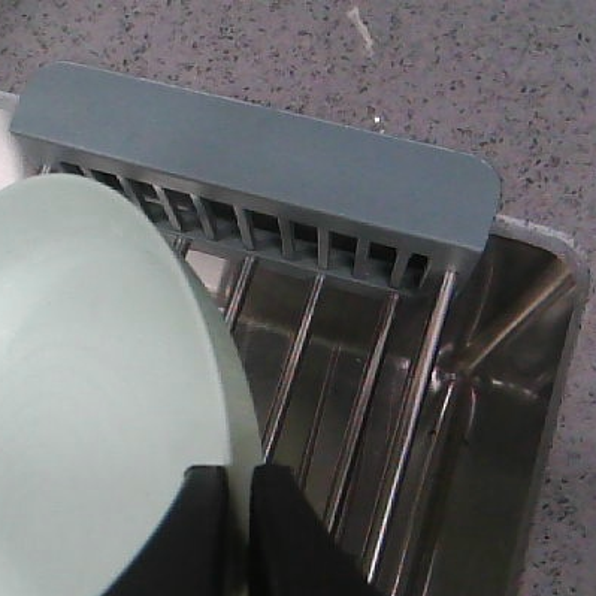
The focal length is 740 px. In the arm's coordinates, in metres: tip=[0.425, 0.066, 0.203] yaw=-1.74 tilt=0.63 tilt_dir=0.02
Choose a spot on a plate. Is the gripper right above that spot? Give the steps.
Plate: at (57, 359)
Spot straight below the gripper: (243, 513)
Gap right in the image ≈ -0.053 m
Gap up in the image ≈ 0.037 m
Image right, in the arm's axes = (cos(yaw), sin(yaw)) = (cos(-1.74), sin(-1.74)) = (-0.168, -0.986)
Image up, in the arm's axes = (-sin(yaw), cos(yaw)) = (0.986, -0.168)
Move = gap right · image right + gap up · image up = -0.053 · (-0.168, -0.986) + 0.037 · (0.986, -0.168) = (0.045, 0.046) m
Target = tip + move = (0.425, 0.066) + (0.045, 0.046) = (0.470, 0.112) m
Length of the move = √(0.045² + 0.046²) = 0.064 m
Lined up (within 0.02 m)? 0.064 ≥ 0.02, so no
